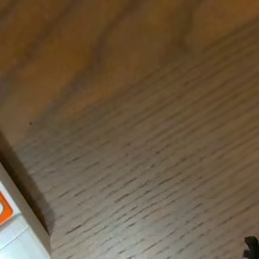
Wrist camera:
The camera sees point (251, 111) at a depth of 19.1 cm.
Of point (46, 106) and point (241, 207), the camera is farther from point (241, 207).
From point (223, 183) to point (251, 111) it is 3.6 cm.
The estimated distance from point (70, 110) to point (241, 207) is 9.7 cm.
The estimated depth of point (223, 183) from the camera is 19.8 cm.
